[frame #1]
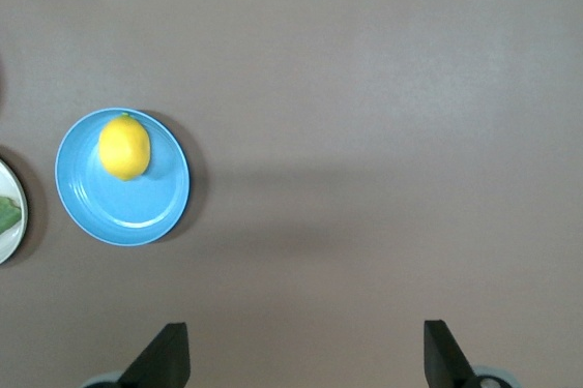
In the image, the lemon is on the left.
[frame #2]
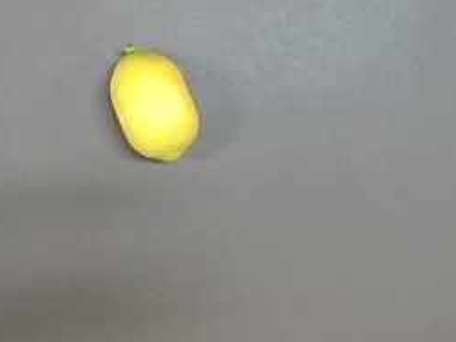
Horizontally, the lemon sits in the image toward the left.
